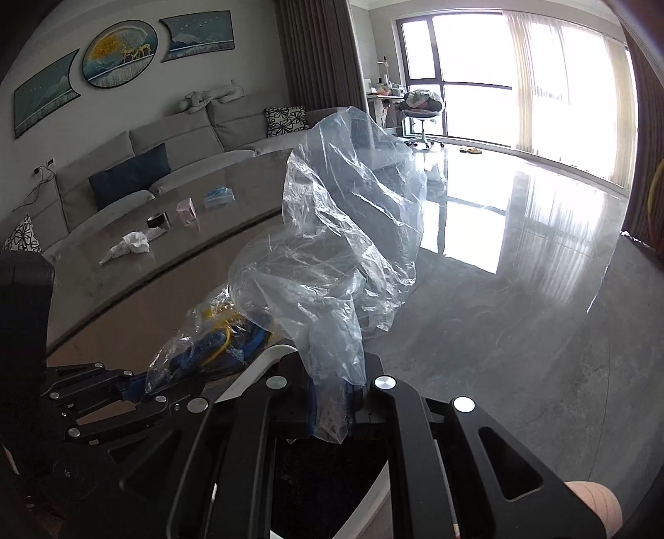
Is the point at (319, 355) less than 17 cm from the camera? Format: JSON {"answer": true}
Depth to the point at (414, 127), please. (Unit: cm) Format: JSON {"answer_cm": 348.8}
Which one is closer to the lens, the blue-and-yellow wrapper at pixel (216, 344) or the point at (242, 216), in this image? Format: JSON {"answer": "blue-and-yellow wrapper at pixel (216, 344)"}
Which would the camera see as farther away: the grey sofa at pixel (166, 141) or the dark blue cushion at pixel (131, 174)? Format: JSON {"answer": "grey sofa"}
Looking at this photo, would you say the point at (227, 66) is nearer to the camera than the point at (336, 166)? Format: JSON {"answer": false}
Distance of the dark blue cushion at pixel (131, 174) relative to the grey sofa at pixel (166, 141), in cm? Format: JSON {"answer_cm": 45.2}
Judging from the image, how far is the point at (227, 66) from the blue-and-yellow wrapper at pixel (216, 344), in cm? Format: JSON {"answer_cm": 282.7}
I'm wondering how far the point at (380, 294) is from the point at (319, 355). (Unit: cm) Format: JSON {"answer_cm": 4.4}
